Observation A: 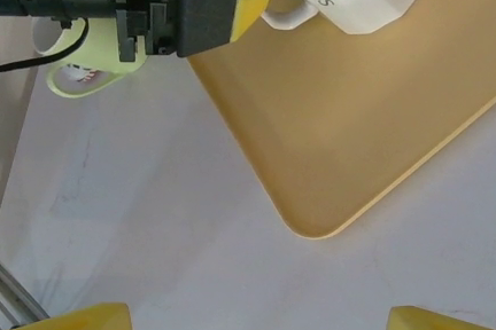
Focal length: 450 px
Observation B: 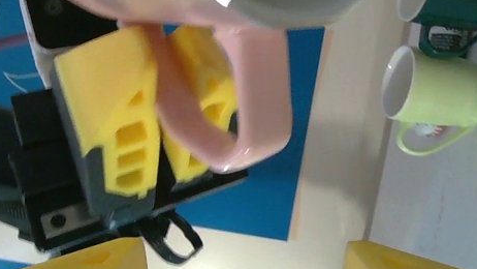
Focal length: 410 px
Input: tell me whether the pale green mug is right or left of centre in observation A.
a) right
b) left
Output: b
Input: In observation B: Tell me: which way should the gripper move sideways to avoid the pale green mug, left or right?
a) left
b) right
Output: a
